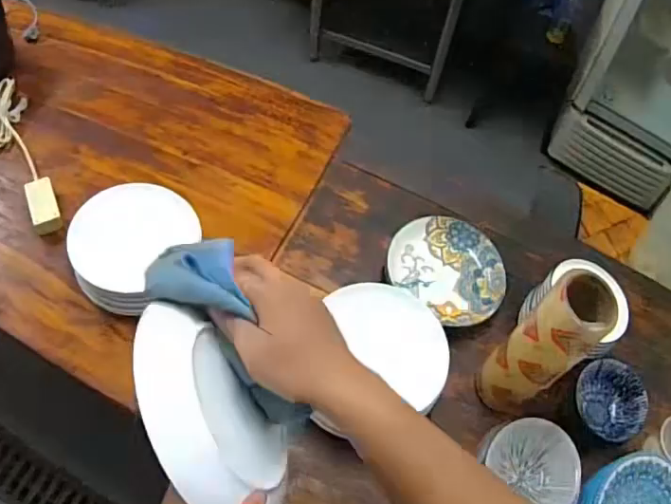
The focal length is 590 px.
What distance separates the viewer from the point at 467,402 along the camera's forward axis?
0.965 meters

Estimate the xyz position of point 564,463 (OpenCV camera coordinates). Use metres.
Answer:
(0.384, 0.338, 0.860)

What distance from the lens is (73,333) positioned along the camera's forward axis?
897mm

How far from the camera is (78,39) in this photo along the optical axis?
53.64 inches

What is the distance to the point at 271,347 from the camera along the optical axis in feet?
1.468

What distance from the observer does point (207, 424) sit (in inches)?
16.13

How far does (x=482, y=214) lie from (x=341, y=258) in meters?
0.360

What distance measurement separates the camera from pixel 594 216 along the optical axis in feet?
4.544

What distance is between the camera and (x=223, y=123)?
4.188ft

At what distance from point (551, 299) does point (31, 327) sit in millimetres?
827

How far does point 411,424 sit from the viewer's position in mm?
432

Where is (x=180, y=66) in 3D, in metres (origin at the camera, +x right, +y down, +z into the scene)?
(-0.372, -0.457, 1.349)

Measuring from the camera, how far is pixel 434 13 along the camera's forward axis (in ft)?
7.351

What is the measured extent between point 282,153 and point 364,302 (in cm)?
47.6

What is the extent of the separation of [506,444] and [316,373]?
564 mm

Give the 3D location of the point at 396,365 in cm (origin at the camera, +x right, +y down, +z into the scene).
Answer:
(9.0, 16.1, 83.1)
